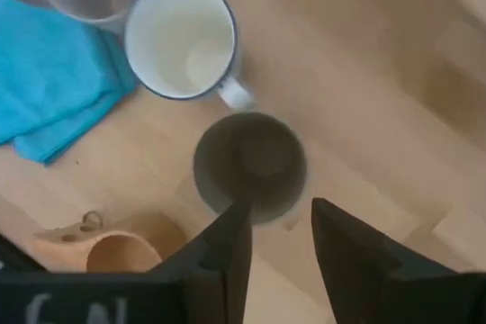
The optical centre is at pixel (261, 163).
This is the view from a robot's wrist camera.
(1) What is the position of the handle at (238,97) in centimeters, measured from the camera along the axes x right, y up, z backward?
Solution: (-1.6, 4.7, -21.5)
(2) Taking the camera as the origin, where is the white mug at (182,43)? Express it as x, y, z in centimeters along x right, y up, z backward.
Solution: (-5.6, 8.5, -21.1)
